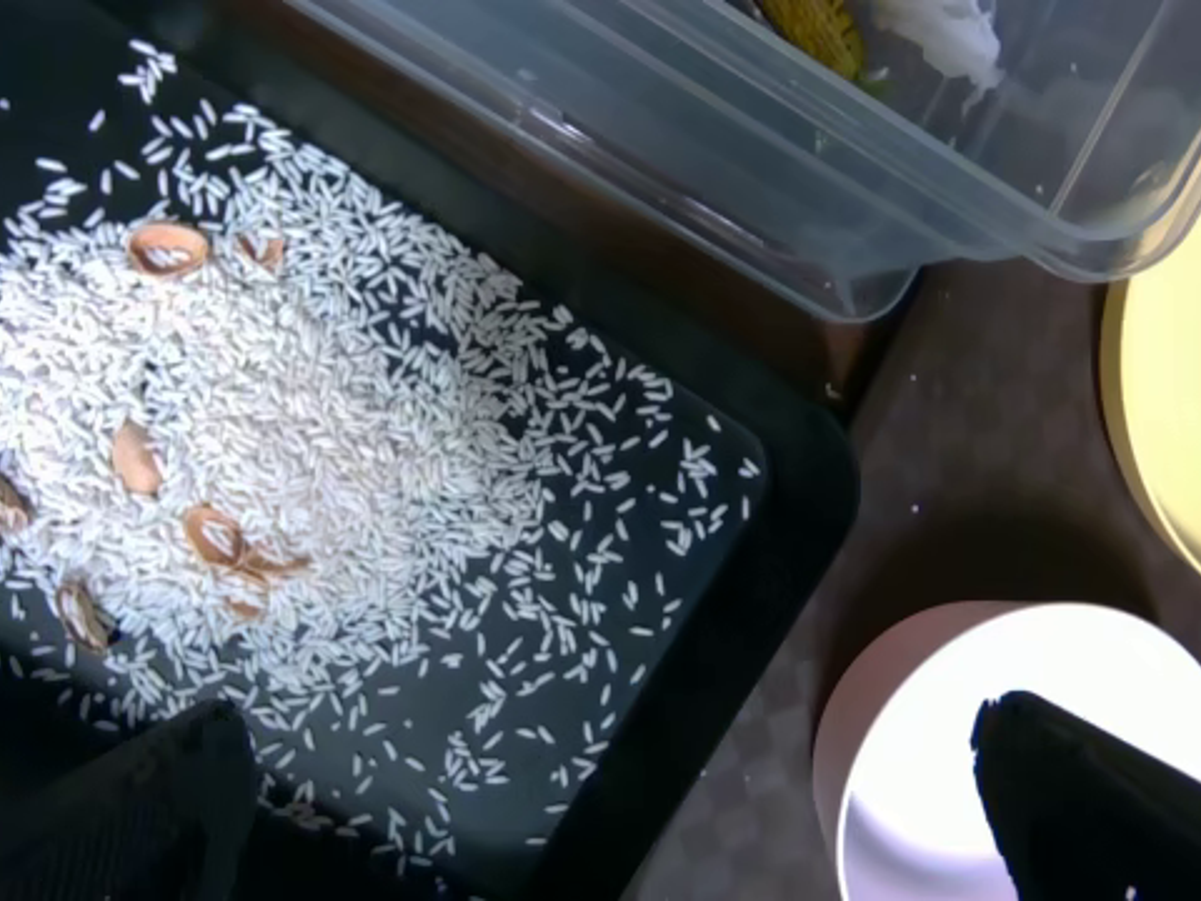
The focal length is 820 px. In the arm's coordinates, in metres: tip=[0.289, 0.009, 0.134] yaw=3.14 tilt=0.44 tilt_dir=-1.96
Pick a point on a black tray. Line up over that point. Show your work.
Black tray: pixel (744, 611)
Going straight down, the gripper lands at: (518, 543)
Gap right in the image ~ 0.064 m
Gap up in the image ~ -0.019 m
Image right, in the arm's axes = (cos(yaw), sin(yaw)) = (cos(3.14), sin(3.14)) = (-1.000, 0.002)
Image up, in the arm's axes = (-sin(yaw), cos(yaw)) = (-0.002, -1.000)
Move = gap right * image right + gap up * image up = 0.064 * (-1.000, 0.002) + (-0.019) * (-0.002, -1.000) = (-0.064, 0.019) m
Target = tip + move = (0.289, 0.009) + (-0.064, 0.019) = (0.225, 0.028) m
Distance to move = sqrt((-0.064)**2 + 0.019**2) = 0.067 m
Already lined up (within 0.02 m)? 0.067 >= 0.02, so no
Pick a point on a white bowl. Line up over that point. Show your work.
White bowl: pixel (879, 824)
Going straight down, the gripper lands at: (518, 543)
Gap right in the image ~ 0.115 m
Gap up in the image ~ -0.092 m
Image right, in the arm's axes = (cos(yaw), sin(yaw)) = (cos(3.14), sin(3.14)) = (-1.000, 0.002)
Image up, in the arm's axes = (-sin(yaw), cos(yaw)) = (-0.002, -1.000)
Move = gap right * image right + gap up * image up = 0.115 * (-1.000, 0.002) + (-0.092) * (-0.002, -1.000) = (-0.115, 0.092) m
Target = tip + move = (0.289, 0.009) + (-0.115, 0.092) = (0.174, 0.101) m
Distance to move = sqrt((-0.115)**2 + 0.092**2) = 0.147 m
Already lined up (within 0.02 m)? 0.147 >= 0.02, so no
